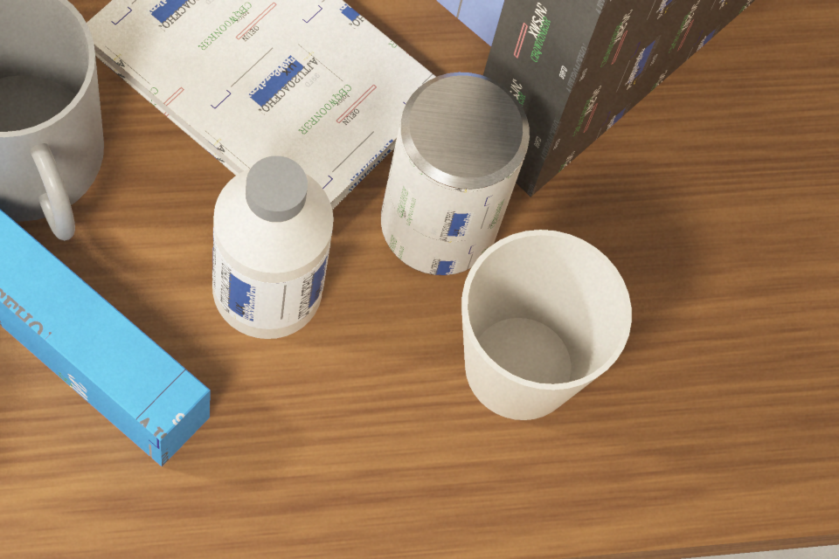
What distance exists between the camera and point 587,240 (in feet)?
3.592

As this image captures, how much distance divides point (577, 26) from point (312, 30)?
0.739 feet

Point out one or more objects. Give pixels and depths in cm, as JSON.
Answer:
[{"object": "can", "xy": [453, 172], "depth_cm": 96.6}, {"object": "cup", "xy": [541, 321], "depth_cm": 106.7}]

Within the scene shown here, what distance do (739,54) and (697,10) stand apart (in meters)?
0.093

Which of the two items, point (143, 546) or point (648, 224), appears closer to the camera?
point (143, 546)

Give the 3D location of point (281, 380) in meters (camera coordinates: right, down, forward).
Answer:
(-0.074, 0.054, 1.044)

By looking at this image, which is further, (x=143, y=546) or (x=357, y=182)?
(x=357, y=182)

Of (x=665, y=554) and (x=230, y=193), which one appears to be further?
(x=665, y=554)

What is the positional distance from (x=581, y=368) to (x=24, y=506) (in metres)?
0.302

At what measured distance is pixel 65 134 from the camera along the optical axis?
993 millimetres

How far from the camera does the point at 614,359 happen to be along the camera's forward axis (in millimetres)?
974

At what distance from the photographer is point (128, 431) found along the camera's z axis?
1.011 meters

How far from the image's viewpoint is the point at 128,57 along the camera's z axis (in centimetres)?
109.3

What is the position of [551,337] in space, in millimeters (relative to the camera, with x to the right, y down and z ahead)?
(73, 32, 1066)

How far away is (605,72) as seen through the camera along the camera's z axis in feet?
3.314

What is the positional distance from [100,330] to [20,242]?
0.065m

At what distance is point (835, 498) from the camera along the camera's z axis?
105.2 cm

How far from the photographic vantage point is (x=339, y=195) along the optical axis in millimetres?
1085
